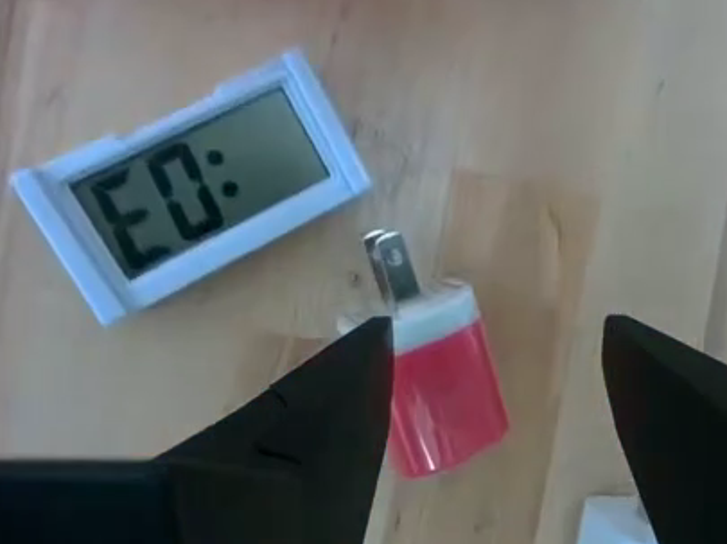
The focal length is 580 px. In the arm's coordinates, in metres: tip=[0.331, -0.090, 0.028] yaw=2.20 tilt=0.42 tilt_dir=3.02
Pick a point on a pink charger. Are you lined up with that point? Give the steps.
Pink charger: pixel (444, 392)
Going straight down, the gripper lands at: (479, 322)
Error right in the picture ~ -0.009 m
Error up in the picture ~ -0.014 m
Picture right, in the arm's axes = (cos(yaw), sin(yaw)) = (cos(2.20), sin(2.20)) = (-0.589, 0.808)
Picture up, in the arm's axes = (-sin(yaw), cos(yaw)) = (-0.808, -0.589)
Move = error right * picture right + error up * picture up = -0.009 * (-0.589, 0.808) + (-0.014) * (-0.808, -0.589) = (0.017, 0.001) m
Target = tip + move = (0.331, -0.090) + (0.017, 0.001) = (0.348, -0.089) m
Distance to move = sqrt(0.017**2 + 0.001**2) = 0.017 m
Lined up (within 0.02 m)? 0.017 < 0.02, so yes
